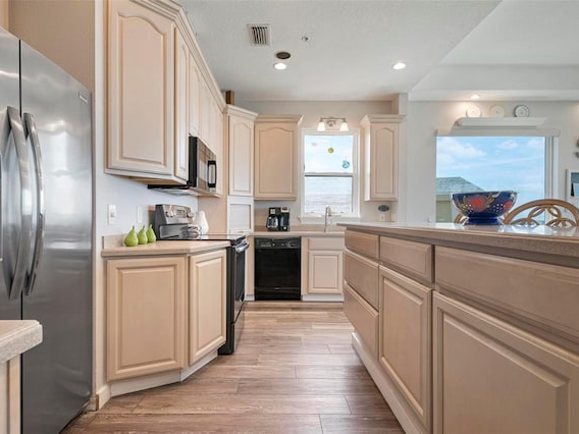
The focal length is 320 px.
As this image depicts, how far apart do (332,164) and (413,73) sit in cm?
158

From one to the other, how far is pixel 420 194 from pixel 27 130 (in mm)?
4464

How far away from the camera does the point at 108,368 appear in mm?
1784

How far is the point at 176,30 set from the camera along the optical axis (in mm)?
2173

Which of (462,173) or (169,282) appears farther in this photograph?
(462,173)

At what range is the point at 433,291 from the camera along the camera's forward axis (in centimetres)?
122

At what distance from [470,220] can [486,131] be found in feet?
12.5

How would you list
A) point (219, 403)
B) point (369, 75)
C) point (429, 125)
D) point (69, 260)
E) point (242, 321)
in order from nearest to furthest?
point (69, 260) → point (219, 403) → point (242, 321) → point (369, 75) → point (429, 125)

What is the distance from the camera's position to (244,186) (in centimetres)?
423

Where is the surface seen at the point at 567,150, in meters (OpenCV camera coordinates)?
(3.96, -0.95, 4.73)

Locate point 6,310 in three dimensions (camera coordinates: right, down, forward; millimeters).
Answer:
(-1063, 350, 1146)

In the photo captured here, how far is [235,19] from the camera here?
107 inches

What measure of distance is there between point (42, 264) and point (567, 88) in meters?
5.94

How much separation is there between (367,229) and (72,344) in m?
1.72

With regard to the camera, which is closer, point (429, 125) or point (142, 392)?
point (142, 392)

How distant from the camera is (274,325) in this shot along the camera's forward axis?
10.4 ft

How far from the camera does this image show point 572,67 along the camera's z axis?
4369mm

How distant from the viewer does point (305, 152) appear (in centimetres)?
482

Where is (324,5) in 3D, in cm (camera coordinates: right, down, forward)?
(28, -170, 257)

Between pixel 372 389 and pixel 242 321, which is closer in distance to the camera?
pixel 372 389

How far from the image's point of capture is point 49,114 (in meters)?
1.38

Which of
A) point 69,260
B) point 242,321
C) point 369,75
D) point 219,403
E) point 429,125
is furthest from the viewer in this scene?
point 429,125

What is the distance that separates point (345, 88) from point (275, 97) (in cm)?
98
